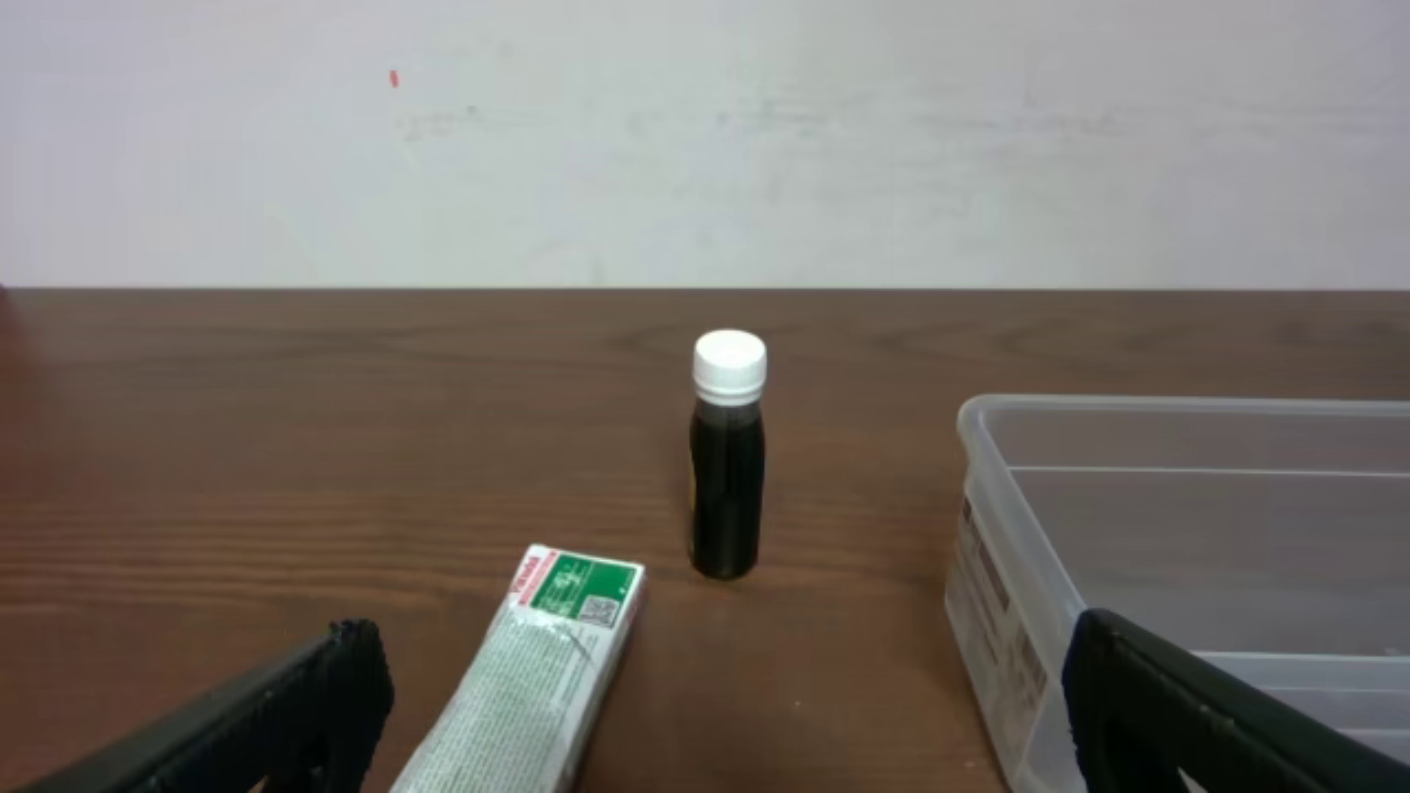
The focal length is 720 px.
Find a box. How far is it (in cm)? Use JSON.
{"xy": [507, 739], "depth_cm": 23.3}
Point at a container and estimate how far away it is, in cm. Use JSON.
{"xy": [1201, 516], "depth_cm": 30.3}
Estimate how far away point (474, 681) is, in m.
0.252
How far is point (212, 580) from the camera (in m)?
0.328
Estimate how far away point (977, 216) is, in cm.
59.1
